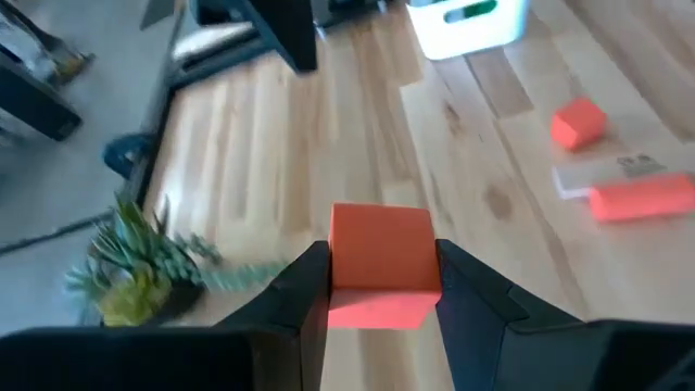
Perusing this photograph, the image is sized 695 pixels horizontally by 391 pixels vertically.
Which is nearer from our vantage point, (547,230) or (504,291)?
(504,291)

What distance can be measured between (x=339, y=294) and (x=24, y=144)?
4309 mm

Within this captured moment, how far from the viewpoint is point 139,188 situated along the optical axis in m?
0.54

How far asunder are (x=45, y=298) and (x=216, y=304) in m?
2.31

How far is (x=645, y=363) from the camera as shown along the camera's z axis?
3.6 centimetres

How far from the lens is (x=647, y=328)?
0.121 ft

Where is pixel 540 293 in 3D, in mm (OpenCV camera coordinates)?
(154, 77, 283)

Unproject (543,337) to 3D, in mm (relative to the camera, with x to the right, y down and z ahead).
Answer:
(28, 20, 51)

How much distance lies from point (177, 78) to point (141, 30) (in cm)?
382.6

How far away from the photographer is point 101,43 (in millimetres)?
3830

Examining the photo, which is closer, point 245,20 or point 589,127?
point 245,20

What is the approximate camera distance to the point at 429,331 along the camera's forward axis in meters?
0.30

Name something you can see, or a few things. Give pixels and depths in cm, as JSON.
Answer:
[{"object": "red-orange cube", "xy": [382, 266], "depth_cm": 9.3}]

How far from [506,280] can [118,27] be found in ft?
16.50

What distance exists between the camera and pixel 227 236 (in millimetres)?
440

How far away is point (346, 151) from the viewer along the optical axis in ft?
1.44

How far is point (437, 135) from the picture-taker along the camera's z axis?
0.40 meters

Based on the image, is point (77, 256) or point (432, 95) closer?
point (432, 95)
